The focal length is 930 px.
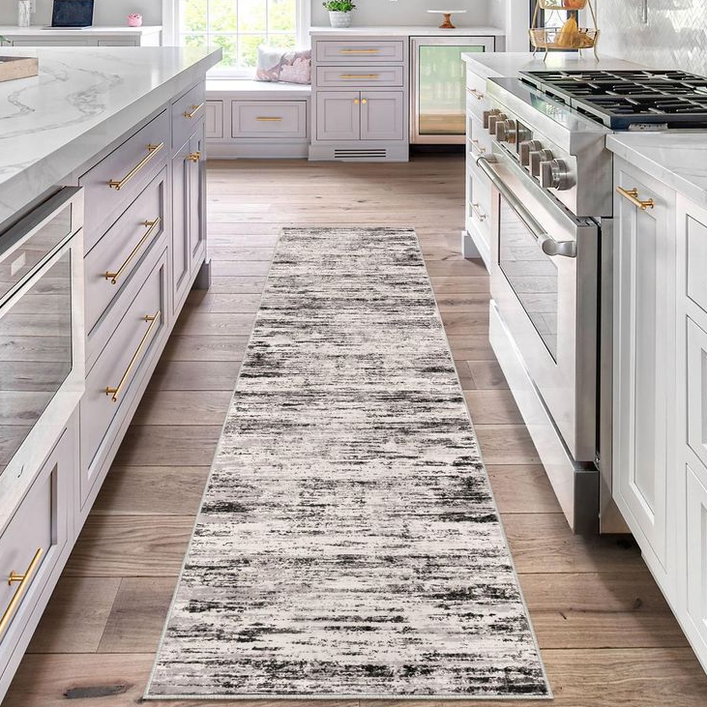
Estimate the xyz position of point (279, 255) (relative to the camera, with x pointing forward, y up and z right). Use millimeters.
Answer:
(4367, 456, -348)

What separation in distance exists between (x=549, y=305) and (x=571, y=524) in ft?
1.57

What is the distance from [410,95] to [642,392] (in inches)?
222

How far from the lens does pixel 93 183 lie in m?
1.78

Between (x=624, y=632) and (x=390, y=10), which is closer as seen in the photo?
(x=624, y=632)

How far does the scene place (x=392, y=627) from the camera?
1634 millimetres

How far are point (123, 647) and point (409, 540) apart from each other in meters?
0.63

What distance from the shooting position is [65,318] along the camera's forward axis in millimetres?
1537

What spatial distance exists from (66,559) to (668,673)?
41.0 inches

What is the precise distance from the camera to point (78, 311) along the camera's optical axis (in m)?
1.63

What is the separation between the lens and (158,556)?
6.17 feet

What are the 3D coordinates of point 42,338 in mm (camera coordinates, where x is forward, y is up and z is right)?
(1407, 23, -469)

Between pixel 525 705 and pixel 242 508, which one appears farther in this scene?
pixel 242 508

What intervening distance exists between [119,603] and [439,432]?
40.7 inches

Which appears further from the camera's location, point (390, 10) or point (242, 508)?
point (390, 10)

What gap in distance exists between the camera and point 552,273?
79.4 inches

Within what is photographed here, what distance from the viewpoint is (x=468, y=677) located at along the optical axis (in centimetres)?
150

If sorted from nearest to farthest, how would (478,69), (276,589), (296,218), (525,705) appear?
(525,705)
(276,589)
(478,69)
(296,218)

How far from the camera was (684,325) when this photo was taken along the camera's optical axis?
1.37 meters

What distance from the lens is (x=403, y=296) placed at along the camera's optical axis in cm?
372

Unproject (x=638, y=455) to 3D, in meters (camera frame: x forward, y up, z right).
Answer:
(1.64, -0.18, 0.50)

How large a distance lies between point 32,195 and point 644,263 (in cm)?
98

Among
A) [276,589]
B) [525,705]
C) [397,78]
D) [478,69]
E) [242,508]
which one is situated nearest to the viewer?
[525,705]
